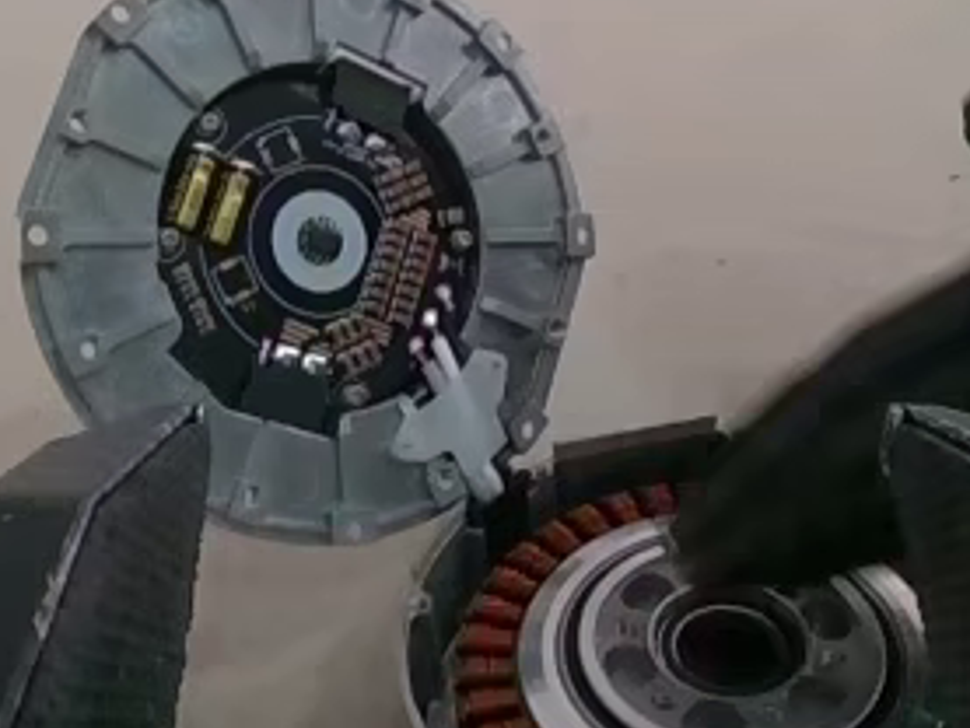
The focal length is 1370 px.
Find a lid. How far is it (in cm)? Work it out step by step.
Location: (306, 225)
Edges: (45, 140), (563, 334)
Apparent span = √((563 - 45)² + (334 - 140)²) = 553 px
Physical span ≈ 7.5 cm
Distance from the camera = focal length × physical span / apparent span = 1370 × 7.5 / 553 = 18.6 cm
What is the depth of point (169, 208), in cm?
17.3
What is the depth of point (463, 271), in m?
0.191
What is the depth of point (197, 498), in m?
0.110
